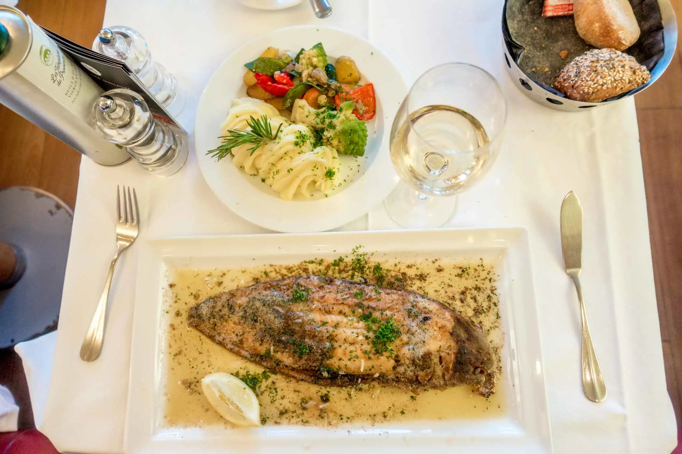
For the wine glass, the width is 93 mm.
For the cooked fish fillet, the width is 99 mm.
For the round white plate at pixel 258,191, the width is 229 mm.
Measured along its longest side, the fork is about 188 mm.
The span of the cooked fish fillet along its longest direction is 295 mm.
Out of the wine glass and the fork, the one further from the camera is the fork.
